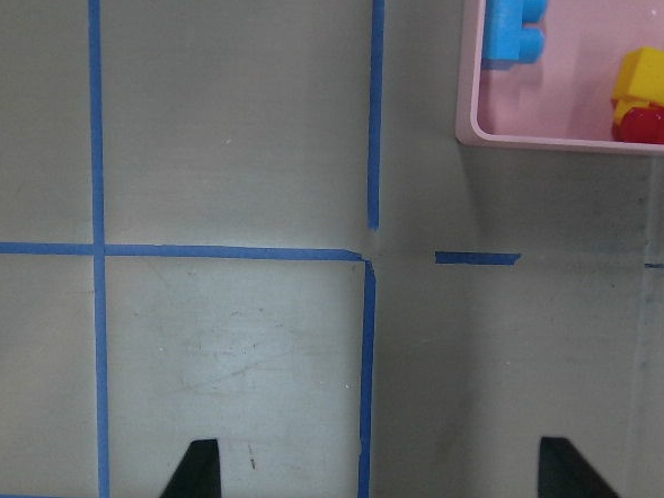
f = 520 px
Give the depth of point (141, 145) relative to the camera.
It's 46 centimetres away.
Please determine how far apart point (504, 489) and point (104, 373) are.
Looks like 38 centimetres.
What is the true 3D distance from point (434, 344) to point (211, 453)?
Best guess: 35 centimetres.
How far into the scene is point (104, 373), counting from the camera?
Somewhere near 48 centimetres.
